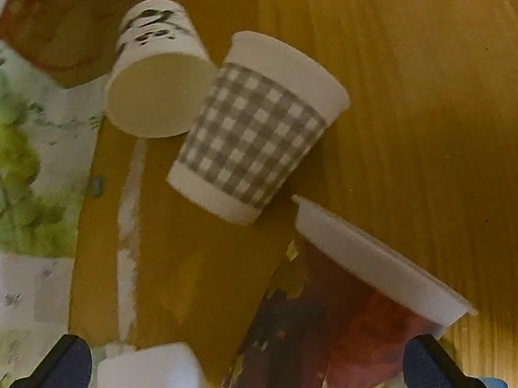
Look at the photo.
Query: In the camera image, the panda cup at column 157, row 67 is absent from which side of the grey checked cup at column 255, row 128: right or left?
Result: right
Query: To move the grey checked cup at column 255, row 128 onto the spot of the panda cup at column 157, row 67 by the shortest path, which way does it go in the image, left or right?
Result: left
